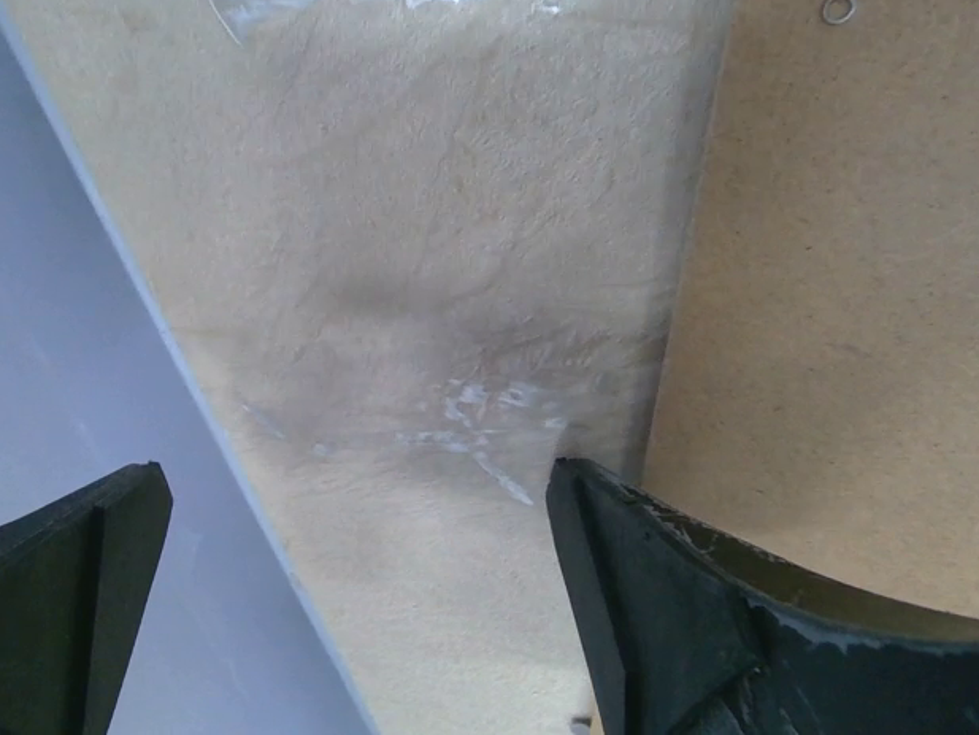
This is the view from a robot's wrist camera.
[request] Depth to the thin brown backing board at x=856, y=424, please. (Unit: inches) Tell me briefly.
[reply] The depth is 4.8 inches.
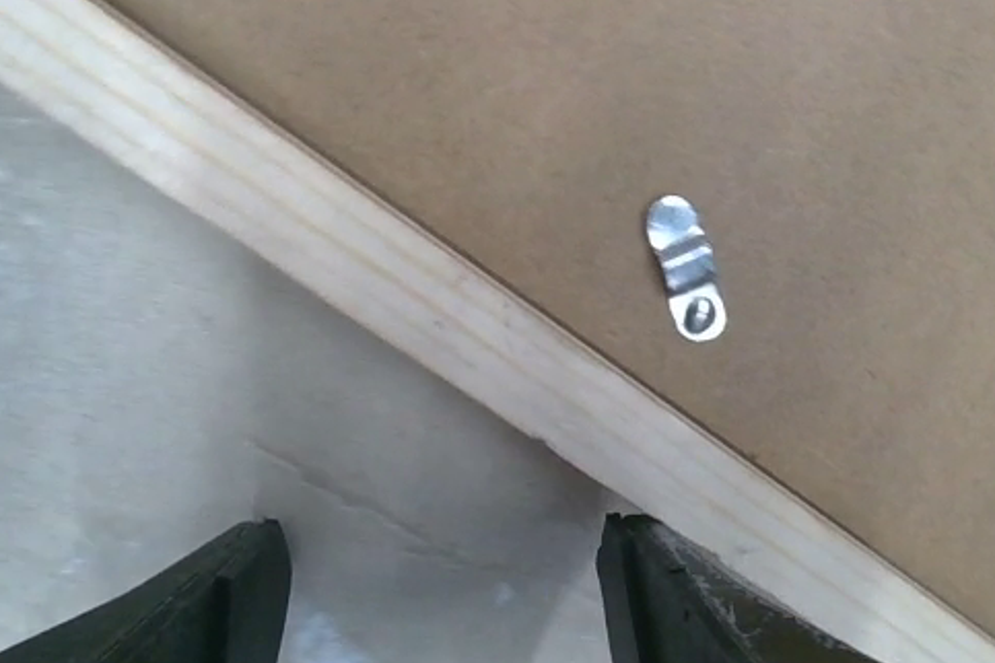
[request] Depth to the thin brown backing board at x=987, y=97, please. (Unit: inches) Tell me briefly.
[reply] The depth is 5.2 inches.
